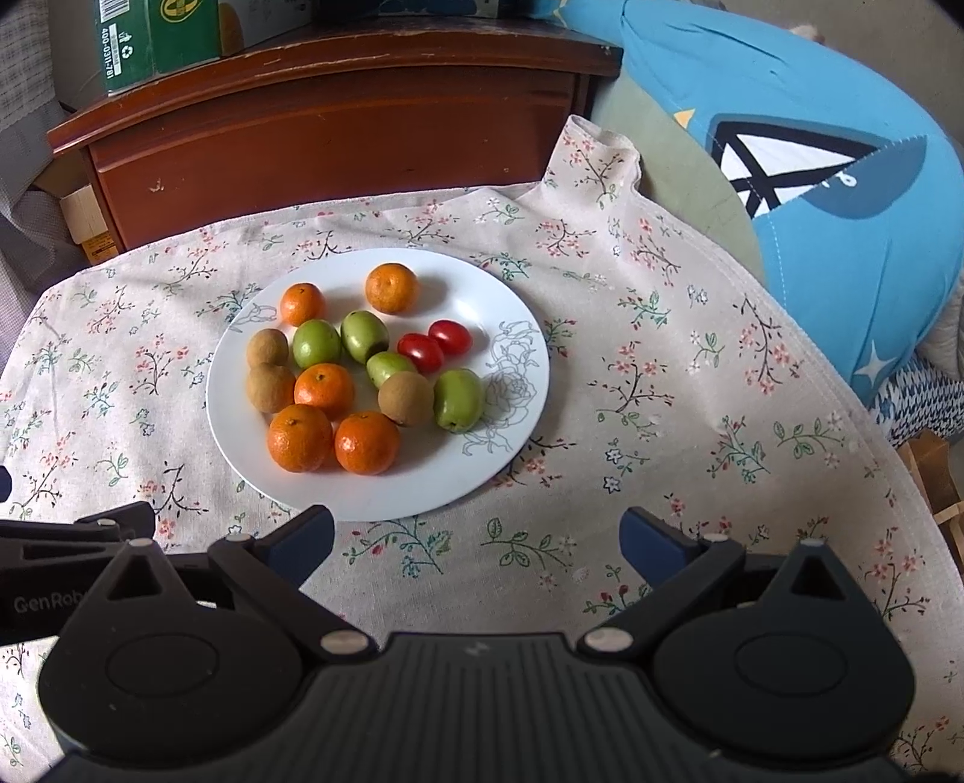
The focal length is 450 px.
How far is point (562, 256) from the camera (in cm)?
34.6
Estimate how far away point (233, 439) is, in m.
0.21
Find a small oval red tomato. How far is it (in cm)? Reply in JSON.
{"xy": [426, 355], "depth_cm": 24.9}
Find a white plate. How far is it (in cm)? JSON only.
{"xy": [440, 466], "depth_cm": 21.9}
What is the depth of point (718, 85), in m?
0.19
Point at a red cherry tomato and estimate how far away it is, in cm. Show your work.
Pixel: (450, 335)
Edges: (438, 321), (466, 352)
Size in the image = sqrt((466 - 438)**2 + (352 - 321)**2) = 42 px
Real size ~ 2.5 cm
Distance from the camera = focal length * real size / size in the image = 450 * 2.5 / 42 = 26.8 cm
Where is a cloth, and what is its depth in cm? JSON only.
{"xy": [694, 406], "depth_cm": 26.3}
